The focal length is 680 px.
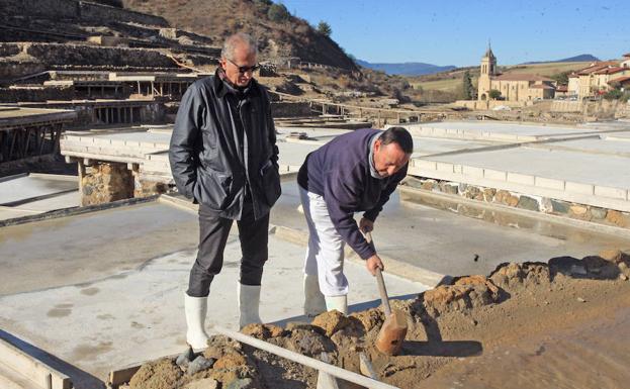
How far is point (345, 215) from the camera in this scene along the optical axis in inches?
137

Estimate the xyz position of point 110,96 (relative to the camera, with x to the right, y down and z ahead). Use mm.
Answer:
(-8189, -3932, 27297)

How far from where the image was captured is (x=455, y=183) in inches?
307

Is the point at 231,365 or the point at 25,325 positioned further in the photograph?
the point at 25,325

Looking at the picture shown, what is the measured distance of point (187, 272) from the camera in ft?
16.1

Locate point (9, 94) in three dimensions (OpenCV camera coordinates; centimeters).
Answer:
(-1034, -339, 2306)

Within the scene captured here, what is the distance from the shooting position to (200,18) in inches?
2461

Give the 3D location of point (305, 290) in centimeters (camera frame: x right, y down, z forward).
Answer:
(-5, 56, 400)

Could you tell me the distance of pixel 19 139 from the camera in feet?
59.7

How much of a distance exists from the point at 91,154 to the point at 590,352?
999 cm

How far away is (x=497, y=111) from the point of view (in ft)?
121

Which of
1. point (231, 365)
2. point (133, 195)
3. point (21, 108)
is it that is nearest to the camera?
point (231, 365)

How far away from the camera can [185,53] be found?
4012 centimetres

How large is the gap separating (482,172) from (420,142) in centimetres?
354

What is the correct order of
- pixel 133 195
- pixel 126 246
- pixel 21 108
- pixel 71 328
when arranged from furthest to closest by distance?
1. pixel 21 108
2. pixel 133 195
3. pixel 126 246
4. pixel 71 328

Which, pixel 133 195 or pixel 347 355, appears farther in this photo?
pixel 133 195

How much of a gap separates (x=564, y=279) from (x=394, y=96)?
45920 mm

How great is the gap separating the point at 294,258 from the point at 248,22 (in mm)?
61207

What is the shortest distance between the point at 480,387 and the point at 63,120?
18.1 metres

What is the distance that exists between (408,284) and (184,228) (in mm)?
2329

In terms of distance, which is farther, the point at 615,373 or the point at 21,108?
the point at 21,108

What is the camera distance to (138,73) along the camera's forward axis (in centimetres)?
3091

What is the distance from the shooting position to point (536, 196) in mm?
6871
